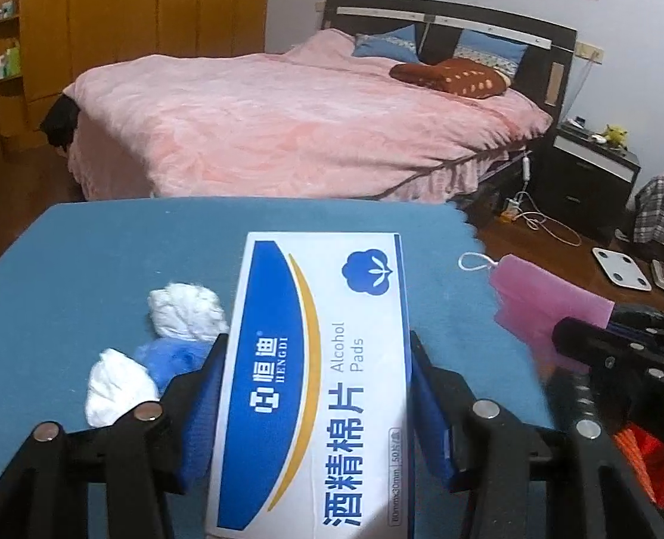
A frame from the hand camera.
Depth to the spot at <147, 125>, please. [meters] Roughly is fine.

Looks like 0.59 m.

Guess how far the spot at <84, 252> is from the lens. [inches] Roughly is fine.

Looks like 13 in.

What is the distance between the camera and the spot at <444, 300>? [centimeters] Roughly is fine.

Looks like 34 cm.

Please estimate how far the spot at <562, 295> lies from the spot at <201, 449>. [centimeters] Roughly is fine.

approx 17 cm

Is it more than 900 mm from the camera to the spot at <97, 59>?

Yes

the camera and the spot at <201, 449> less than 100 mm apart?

Yes

